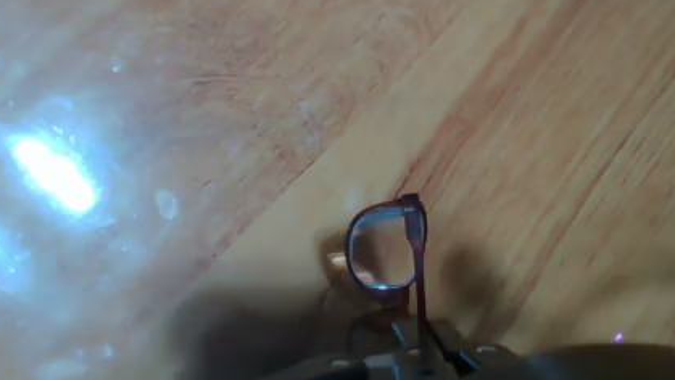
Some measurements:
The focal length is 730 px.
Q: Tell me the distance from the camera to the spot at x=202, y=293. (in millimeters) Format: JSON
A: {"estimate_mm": 297}
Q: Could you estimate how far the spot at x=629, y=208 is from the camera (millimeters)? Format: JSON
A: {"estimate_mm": 357}
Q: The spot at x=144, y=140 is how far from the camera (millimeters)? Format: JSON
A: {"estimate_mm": 295}
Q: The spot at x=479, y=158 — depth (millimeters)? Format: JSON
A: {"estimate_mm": 337}
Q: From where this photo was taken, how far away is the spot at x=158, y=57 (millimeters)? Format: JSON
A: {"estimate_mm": 298}
